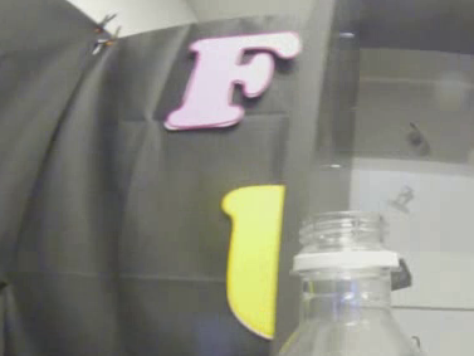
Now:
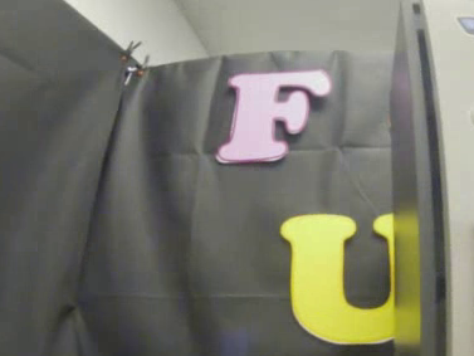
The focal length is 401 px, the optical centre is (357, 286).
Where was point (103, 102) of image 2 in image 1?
[64, 73]
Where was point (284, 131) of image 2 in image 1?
[242, 95]
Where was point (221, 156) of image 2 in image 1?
[171, 123]
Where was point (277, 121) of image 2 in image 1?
[235, 84]
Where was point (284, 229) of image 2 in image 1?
[226, 203]
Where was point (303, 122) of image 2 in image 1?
[264, 85]
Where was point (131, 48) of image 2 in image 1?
[105, 20]
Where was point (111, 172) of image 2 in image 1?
[60, 143]
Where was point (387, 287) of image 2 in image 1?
hidden
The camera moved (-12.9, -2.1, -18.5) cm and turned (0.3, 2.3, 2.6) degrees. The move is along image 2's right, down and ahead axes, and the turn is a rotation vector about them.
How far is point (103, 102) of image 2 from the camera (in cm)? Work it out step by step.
Match in image 1: (64, 73)
Lens distortion: too large to triangulate
Estimated depth ≈ 89.3 cm
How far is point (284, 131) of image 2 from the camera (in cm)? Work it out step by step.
Match in image 1: (242, 95)
Lens distortion: too large to triangulate
Estimated depth ≈ 99.0 cm
